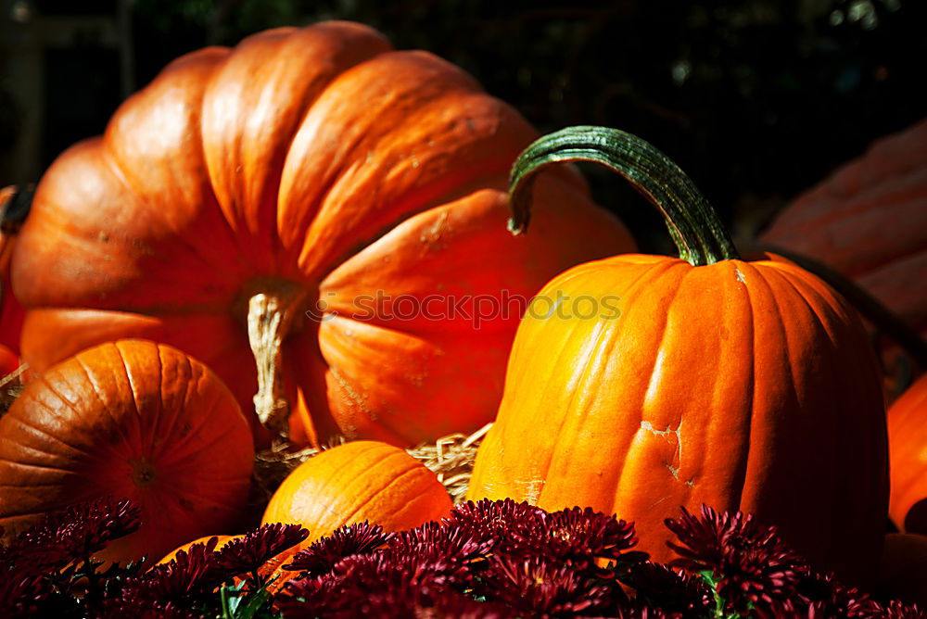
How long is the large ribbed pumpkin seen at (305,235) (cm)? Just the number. 43.5
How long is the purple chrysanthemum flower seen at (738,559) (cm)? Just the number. 6.3
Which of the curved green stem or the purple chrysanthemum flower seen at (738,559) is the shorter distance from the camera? purple chrysanthemum flower
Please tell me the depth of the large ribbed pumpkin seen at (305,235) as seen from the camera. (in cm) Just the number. 91.2
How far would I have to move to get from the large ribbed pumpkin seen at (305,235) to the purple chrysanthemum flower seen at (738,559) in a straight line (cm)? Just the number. 47.1
